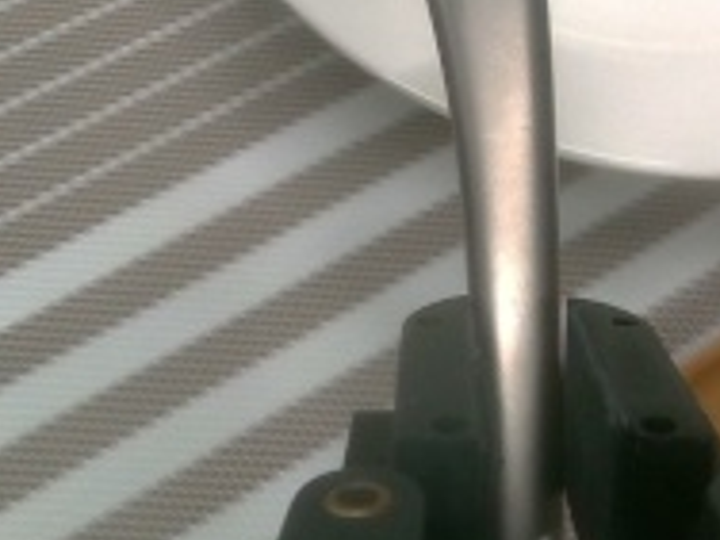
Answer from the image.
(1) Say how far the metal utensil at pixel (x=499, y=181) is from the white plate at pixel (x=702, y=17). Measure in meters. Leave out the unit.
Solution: 0.123
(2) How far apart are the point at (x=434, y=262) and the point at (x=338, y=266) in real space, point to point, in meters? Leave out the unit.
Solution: 0.021
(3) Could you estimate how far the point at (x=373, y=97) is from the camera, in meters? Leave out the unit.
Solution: 0.196
